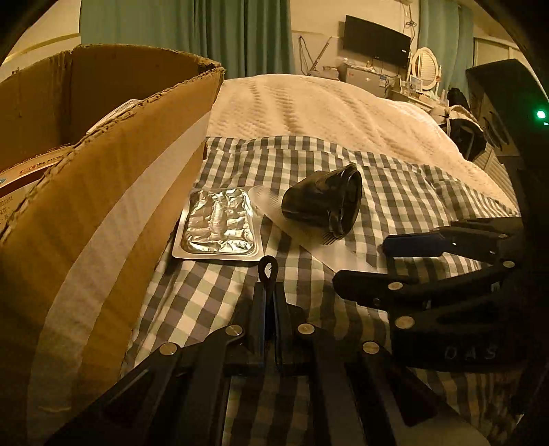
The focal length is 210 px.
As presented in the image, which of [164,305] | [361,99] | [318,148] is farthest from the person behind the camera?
[361,99]

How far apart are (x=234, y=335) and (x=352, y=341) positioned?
0.08 m

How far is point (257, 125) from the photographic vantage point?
12.31 inches

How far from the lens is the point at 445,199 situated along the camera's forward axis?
0.20 metres

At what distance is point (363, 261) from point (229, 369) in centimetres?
13.2

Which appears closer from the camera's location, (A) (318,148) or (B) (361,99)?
(A) (318,148)

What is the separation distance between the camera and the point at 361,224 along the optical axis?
7.13 inches

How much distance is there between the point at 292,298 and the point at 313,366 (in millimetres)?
71

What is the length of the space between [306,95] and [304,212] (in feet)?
1.07

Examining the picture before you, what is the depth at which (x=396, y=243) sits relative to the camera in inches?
5.70

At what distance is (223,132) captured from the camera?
0.31 meters

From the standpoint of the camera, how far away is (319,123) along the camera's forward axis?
0.30 m

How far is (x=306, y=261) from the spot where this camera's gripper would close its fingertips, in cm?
4.2

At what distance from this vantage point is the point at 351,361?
0.204 ft

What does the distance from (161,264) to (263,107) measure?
0.33m

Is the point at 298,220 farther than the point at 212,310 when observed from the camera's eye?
Yes

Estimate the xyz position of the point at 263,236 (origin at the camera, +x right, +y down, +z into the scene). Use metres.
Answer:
(-0.003, 0.001, 0.177)

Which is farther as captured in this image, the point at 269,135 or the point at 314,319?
the point at 269,135

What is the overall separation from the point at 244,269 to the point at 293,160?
153 mm

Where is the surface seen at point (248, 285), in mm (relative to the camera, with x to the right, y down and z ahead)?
(-13, 35, 142)

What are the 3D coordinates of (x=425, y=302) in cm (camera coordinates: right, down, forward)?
(6.6, 2.8, 6.6)

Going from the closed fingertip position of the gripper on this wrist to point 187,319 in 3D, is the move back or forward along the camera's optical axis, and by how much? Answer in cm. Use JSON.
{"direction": "back", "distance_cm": 2.2}

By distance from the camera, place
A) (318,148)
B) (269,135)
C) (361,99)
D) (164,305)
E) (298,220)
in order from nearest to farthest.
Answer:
1. (164,305)
2. (298,220)
3. (318,148)
4. (269,135)
5. (361,99)

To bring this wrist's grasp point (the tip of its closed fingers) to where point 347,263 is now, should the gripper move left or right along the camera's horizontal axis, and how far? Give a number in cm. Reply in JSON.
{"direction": "right", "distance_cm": 6.2}

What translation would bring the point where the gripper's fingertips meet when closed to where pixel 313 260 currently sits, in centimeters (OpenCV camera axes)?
(3.5, -1.5, 2.6)

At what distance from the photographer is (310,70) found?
1.64 metres

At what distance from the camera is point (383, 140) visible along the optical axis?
292 mm
